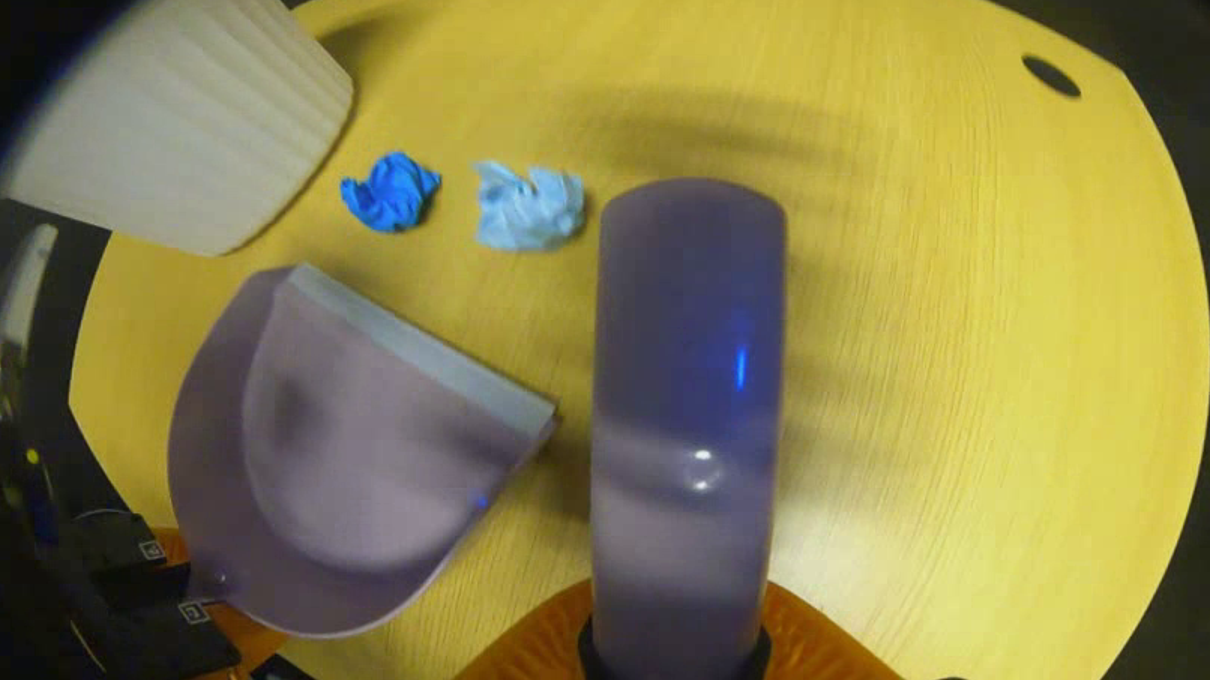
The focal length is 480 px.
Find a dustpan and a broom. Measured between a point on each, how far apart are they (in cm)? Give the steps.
Dustpan: at (344, 485), depth ≈ 19.4 cm
Broom: at (686, 410), depth ≈ 8.2 cm
Difference in the image plane ≈ 16.7 cm
Depth difference = 19.4 − 8.2 = 11.2 cm
Total distance = √(difference in the image plane² + depth difference²) = √(16.7² + 11.2²) = 20.1 cm
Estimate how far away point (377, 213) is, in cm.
17.9
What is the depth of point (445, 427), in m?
0.193
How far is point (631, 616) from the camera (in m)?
0.088
